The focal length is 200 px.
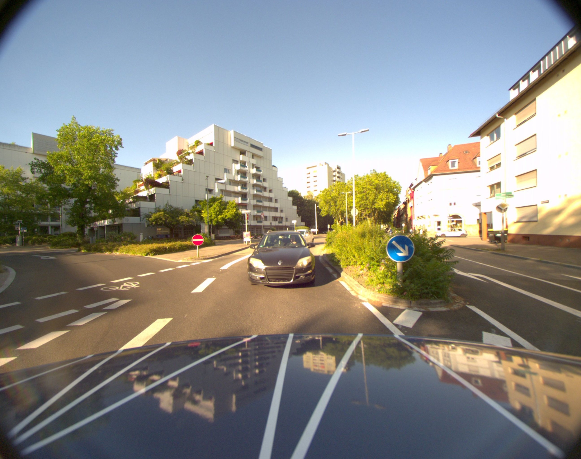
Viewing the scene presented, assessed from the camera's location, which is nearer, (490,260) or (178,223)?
(490,260)

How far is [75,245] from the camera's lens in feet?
89.8

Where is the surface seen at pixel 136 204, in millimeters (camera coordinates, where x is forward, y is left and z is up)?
(35865, 27238, 4838)

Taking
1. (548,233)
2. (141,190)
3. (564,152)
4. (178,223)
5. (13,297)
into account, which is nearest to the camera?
(13,297)

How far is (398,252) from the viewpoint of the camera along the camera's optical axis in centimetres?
440

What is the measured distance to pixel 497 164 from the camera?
67.5ft

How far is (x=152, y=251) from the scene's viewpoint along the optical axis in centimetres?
1313

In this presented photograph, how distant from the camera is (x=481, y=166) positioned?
75.5 ft

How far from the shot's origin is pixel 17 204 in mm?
39607

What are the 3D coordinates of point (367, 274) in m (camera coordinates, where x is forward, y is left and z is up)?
(6.06, -2.25, -1.26)

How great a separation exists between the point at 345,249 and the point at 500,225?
2258 centimetres

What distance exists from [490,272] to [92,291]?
1319cm

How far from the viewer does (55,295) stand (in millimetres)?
5626

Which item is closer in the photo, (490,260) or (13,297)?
(13,297)

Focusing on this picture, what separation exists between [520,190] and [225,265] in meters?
24.5

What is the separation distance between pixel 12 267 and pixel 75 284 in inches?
345

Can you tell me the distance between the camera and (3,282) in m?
7.43

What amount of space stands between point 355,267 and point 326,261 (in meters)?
2.37

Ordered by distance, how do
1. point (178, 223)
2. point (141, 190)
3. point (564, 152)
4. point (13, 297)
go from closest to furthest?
point (13, 297)
point (564, 152)
point (178, 223)
point (141, 190)

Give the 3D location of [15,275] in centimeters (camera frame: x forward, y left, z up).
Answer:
(861, 1165, -186)

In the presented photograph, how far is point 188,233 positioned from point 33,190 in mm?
33137

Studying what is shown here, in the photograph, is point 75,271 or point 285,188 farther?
point 285,188

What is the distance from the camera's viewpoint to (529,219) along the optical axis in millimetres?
16725
